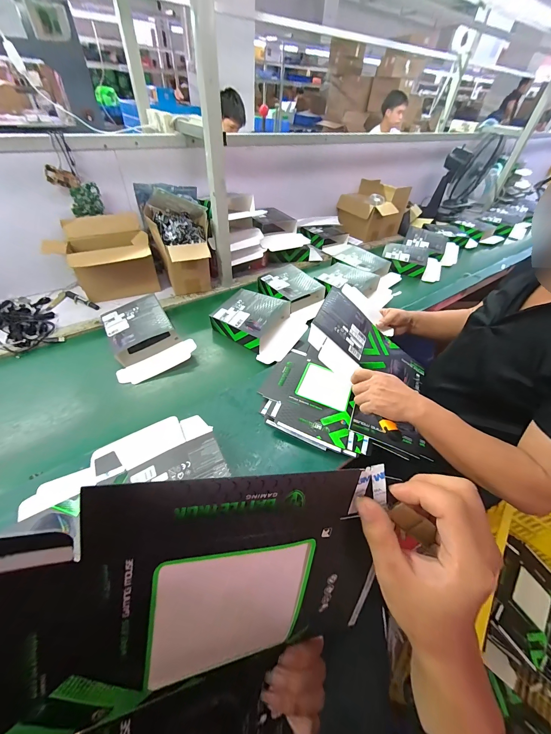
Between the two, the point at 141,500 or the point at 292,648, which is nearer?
the point at 141,500

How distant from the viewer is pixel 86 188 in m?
0.848

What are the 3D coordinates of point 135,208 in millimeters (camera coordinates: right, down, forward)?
(-493, -558, 975)

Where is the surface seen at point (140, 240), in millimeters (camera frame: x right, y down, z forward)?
(-456, -427, 932)

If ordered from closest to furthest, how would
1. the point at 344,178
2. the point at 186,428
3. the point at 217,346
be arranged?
the point at 186,428 < the point at 217,346 < the point at 344,178

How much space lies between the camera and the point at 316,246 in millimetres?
1343

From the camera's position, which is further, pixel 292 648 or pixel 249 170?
pixel 249 170

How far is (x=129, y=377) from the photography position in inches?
27.60

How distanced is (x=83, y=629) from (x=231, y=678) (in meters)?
0.152

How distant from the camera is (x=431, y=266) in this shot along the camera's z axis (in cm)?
125.3

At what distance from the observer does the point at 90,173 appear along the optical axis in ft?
2.798

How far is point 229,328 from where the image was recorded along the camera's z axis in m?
0.803

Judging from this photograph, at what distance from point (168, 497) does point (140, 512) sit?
0.018 meters

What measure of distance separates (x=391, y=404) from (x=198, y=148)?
3.353 ft

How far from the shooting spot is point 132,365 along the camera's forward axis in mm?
731

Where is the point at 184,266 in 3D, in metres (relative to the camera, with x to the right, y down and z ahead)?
(-0.296, -0.327, 0.900)

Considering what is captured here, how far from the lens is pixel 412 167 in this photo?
2014 millimetres

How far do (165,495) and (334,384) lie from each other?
58.5 cm

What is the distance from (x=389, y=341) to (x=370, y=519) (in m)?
0.671

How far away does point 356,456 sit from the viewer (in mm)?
578

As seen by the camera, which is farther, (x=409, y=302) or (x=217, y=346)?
(x=409, y=302)

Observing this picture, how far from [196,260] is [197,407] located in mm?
503

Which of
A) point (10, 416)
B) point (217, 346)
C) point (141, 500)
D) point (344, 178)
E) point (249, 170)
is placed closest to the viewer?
point (141, 500)
